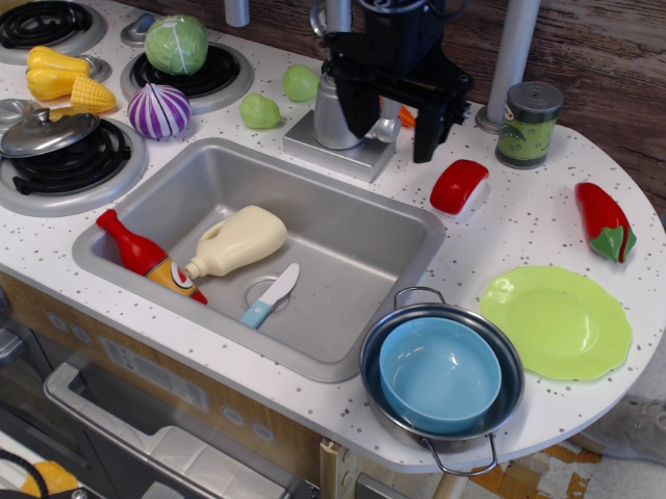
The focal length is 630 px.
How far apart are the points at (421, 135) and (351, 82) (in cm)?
5.6
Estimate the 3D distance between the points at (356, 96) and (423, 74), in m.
0.056
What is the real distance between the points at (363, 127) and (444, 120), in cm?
7.1
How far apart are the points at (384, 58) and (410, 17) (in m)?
0.034
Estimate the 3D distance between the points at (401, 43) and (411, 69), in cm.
2.2
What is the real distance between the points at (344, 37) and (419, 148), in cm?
8.4
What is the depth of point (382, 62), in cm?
37.6
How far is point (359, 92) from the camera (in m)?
0.414
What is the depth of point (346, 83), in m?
0.403
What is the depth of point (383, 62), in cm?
37.5
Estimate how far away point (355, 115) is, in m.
0.423
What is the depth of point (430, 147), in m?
0.400
